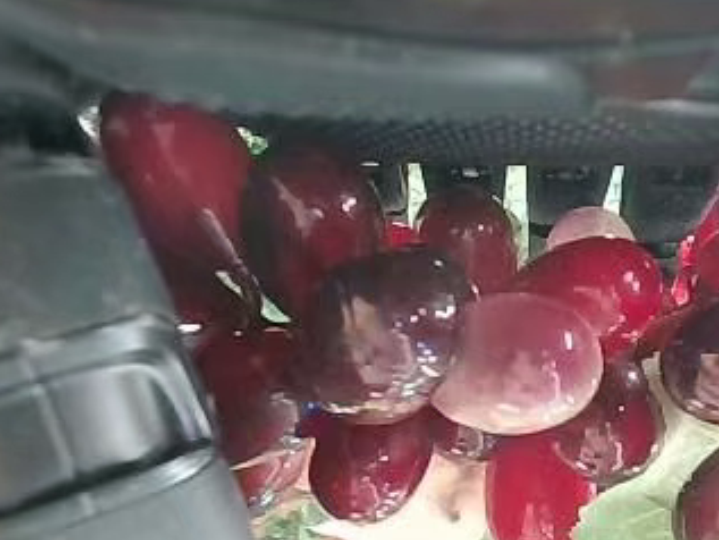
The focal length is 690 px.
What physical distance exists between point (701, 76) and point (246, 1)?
3.8 cm

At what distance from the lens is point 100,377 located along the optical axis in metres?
0.08

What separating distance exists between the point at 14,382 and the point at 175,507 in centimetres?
2.0

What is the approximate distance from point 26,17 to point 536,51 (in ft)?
0.13

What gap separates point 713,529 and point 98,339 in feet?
0.24

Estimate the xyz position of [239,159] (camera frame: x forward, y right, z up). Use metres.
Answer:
(0.091, -0.014, 0.013)

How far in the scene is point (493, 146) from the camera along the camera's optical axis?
0.256 ft

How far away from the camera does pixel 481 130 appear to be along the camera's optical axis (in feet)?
0.24

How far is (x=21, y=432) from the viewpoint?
7.5 cm

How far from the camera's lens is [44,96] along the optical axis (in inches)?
2.94

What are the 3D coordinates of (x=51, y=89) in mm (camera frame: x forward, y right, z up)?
(74, -27, 16)

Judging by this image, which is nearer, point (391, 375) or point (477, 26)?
point (477, 26)

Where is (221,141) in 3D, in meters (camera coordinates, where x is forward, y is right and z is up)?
(0.090, -0.016, 0.015)

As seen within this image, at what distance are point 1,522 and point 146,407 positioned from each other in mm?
18

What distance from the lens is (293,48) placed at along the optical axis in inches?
2.35

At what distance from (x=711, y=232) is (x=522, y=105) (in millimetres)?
41

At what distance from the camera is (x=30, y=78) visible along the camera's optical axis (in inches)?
2.77

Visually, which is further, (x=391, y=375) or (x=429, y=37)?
(x=391, y=375)

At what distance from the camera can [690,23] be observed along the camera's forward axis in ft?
0.17

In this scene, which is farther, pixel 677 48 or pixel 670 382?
pixel 670 382

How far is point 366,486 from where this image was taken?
99 millimetres
